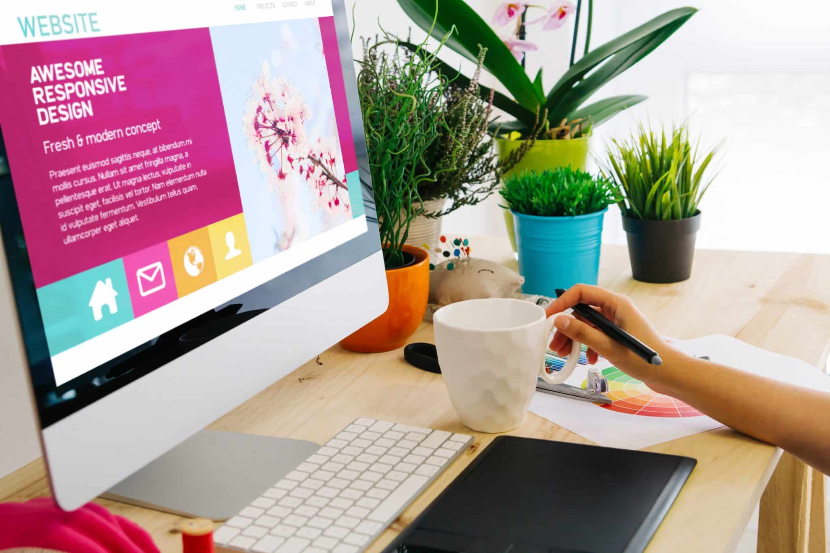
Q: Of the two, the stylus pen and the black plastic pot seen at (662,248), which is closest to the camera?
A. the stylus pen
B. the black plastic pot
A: A. the stylus pen
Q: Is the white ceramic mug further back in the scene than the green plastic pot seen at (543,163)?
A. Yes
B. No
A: B. No
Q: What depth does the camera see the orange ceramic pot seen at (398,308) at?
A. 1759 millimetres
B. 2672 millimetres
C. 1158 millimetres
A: C. 1158 millimetres
